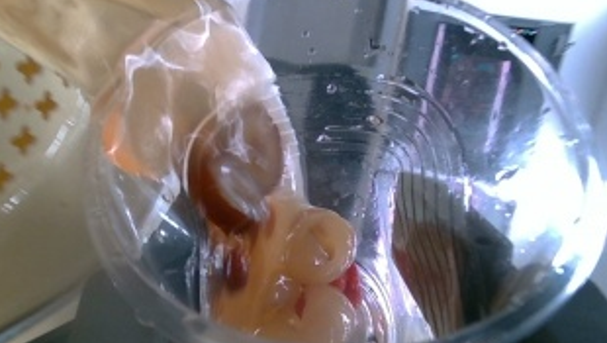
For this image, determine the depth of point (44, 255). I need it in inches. About 10.0 in
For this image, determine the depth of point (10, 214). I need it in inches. About 8.9 in
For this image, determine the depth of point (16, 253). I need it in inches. About 9.2 in
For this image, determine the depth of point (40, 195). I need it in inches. About 9.6 in
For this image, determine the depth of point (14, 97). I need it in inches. About 8.4 in
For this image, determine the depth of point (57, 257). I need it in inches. About 10.4 in
